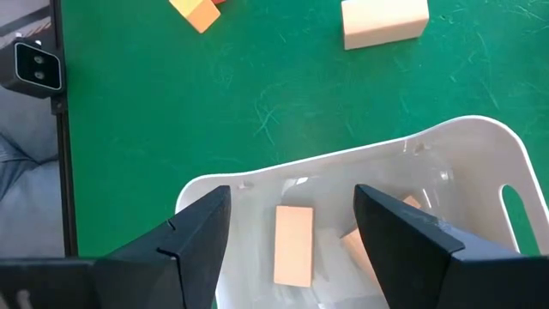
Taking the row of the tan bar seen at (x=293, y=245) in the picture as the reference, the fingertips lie above it.
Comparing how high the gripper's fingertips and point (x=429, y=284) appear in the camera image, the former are higher.
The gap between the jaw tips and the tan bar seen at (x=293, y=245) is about 12.2 centimeters.
